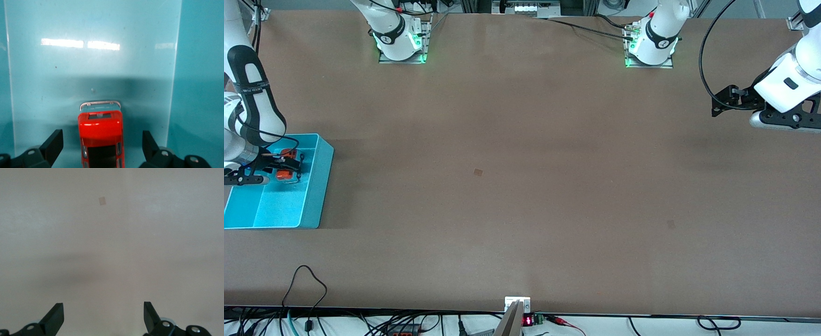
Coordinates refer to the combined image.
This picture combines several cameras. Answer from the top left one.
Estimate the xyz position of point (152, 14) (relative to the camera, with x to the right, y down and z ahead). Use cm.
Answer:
(5.0, -9.0, 17.3)

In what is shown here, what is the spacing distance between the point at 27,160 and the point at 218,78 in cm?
17.2

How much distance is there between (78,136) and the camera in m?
0.190

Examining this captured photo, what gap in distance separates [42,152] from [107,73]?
11.2 cm

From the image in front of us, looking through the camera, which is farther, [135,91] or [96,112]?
[135,91]

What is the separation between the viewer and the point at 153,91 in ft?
0.619

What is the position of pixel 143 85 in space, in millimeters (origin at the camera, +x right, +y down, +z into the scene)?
(42, 2, 186)

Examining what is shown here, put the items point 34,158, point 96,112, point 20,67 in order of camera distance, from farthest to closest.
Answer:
point 20,67
point 96,112
point 34,158

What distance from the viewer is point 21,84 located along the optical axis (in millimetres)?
175

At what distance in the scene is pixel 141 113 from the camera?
7.56 inches

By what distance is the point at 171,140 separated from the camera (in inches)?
7.54

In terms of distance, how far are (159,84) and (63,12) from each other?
156 millimetres

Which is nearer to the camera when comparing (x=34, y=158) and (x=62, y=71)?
(x=34, y=158)

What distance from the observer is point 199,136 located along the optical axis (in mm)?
143

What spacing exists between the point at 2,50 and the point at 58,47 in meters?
0.064

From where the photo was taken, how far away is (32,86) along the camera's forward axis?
176 millimetres

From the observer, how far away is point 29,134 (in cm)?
18.5
